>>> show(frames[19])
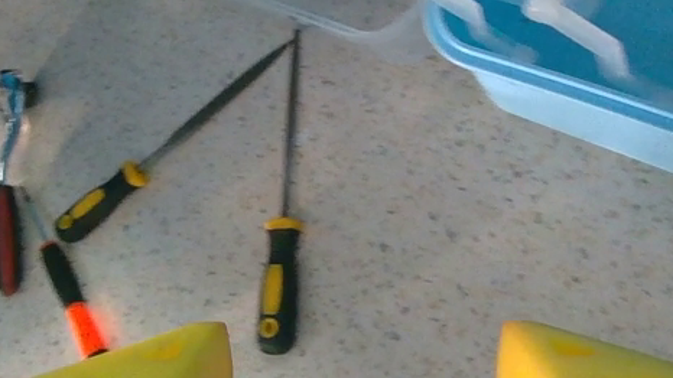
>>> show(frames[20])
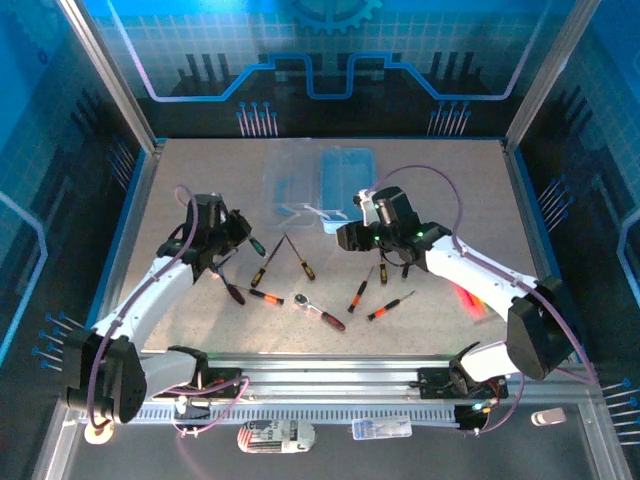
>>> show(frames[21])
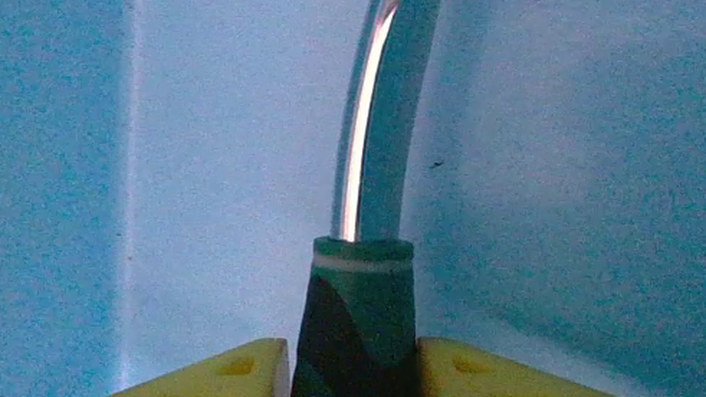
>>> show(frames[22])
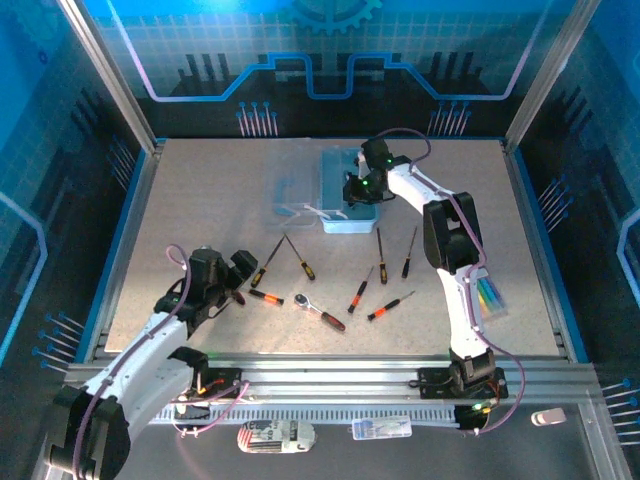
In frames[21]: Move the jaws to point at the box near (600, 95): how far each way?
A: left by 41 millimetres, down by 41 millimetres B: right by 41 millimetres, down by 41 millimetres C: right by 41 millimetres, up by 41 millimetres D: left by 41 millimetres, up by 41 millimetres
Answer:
C
